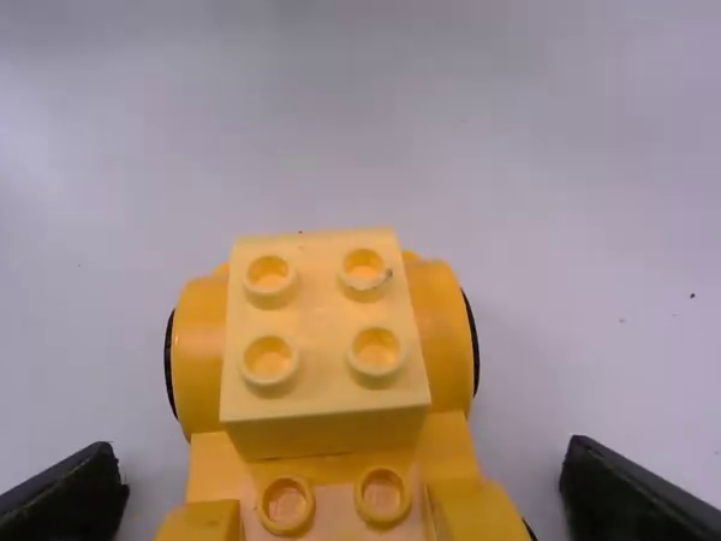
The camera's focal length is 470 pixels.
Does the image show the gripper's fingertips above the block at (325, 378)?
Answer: No.
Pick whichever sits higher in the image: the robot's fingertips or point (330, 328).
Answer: Point (330, 328).
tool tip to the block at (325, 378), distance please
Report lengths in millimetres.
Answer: About 31 millimetres.
